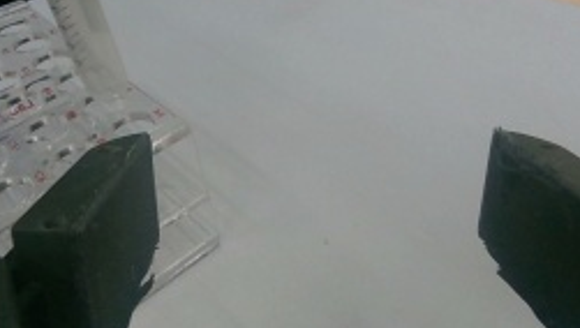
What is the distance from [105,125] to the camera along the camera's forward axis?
18.8 centimetres

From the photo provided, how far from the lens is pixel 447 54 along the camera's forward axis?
1.107 feet

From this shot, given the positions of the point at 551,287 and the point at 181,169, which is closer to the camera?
the point at 551,287

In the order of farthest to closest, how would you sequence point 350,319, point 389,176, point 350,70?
1. point 350,70
2. point 389,176
3. point 350,319

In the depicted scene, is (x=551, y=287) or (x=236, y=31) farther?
(x=236, y=31)

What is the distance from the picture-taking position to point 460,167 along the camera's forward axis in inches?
10.21

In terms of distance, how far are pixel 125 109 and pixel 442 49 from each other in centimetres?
22.9

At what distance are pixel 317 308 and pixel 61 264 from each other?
0.495ft

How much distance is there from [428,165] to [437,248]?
5.4 cm

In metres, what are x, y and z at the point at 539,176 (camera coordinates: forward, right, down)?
(0.077, 0.038, 0.002)

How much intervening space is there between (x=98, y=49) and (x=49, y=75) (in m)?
0.060

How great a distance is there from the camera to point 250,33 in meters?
0.372

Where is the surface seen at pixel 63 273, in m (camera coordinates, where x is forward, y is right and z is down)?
(0.069, -0.031, 0.015)

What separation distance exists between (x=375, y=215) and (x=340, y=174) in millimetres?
32

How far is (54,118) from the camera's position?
19.6 centimetres

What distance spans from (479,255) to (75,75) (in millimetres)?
192

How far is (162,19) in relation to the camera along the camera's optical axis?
1.304 ft

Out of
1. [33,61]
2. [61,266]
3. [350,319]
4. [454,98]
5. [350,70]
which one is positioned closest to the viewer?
[61,266]

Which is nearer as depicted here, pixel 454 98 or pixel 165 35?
pixel 454 98

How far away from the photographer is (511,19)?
1.197ft

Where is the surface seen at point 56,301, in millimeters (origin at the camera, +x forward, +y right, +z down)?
(69, -33, 19)

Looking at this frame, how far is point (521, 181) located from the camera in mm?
80

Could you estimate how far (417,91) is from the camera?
12.20 inches
